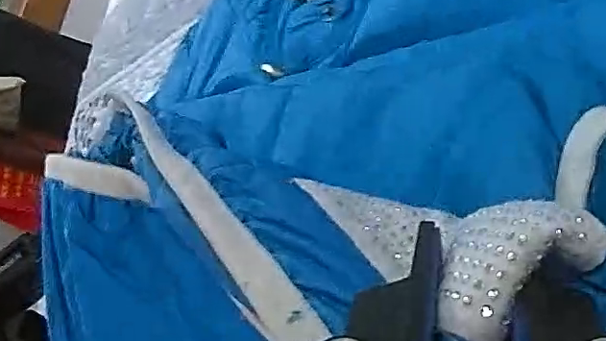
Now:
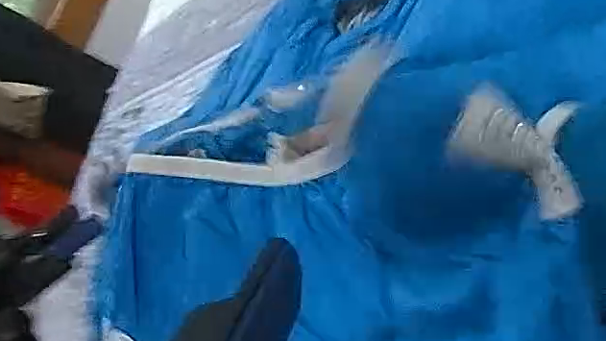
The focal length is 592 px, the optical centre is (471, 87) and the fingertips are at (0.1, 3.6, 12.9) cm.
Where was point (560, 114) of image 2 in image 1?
[599, 125]
